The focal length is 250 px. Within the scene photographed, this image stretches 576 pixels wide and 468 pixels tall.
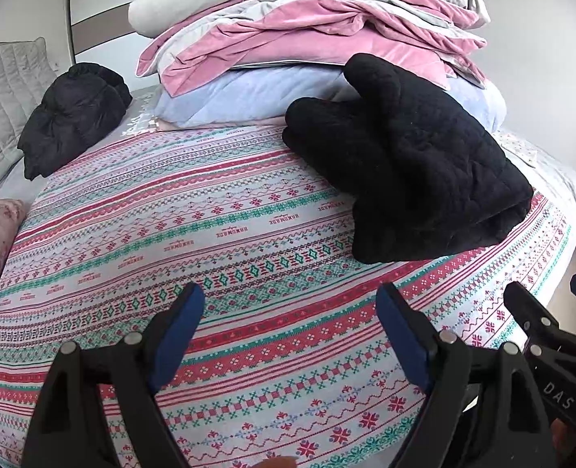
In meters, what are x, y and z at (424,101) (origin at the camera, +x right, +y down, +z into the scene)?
(0.166, -0.160, 0.241)

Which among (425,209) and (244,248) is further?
(244,248)

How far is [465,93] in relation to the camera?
1.346 feet

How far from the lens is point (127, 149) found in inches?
19.04

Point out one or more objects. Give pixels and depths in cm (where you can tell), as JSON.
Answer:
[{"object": "folded black quilted garment", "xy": [413, 176], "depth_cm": 20.6}, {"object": "patterned bedspread", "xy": [217, 250], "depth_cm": 27.3}, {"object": "grey quilted headboard", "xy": [2, 99]}]

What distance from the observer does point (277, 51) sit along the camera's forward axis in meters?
0.400

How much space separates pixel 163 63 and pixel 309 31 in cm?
30.8

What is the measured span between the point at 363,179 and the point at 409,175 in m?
0.051

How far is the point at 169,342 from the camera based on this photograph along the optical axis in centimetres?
7.7

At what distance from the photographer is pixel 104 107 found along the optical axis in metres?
0.520

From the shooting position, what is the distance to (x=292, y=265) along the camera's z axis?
262mm

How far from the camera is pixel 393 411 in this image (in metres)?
0.157

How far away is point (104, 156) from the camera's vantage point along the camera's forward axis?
471mm

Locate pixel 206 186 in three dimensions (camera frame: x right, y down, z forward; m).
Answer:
(-0.122, -0.070, 0.358)

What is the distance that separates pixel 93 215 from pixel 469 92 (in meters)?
0.810

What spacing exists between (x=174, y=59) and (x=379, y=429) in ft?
2.128

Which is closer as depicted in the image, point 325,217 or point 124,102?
point 325,217
